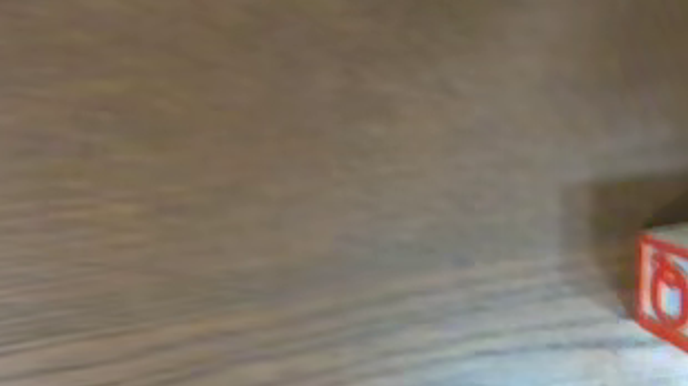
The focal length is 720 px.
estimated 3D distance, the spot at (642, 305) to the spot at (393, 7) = 11.5 cm
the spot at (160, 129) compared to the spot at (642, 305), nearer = the spot at (160, 129)
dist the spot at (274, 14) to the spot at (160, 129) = 4.0 cm
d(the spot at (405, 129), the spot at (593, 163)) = 5.8 cm
